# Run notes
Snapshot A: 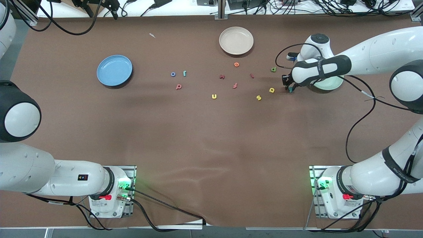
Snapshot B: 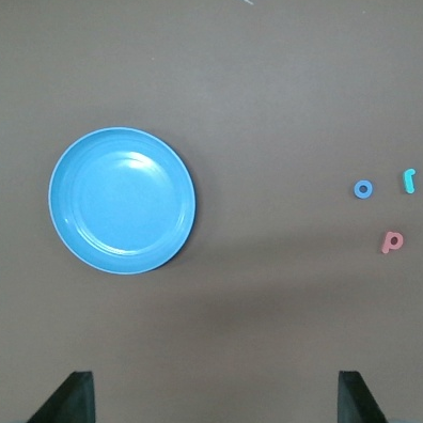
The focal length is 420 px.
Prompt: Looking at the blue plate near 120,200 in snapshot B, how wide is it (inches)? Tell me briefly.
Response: The blue plate near 120,200 in snapshot B measures 7.8 inches across.

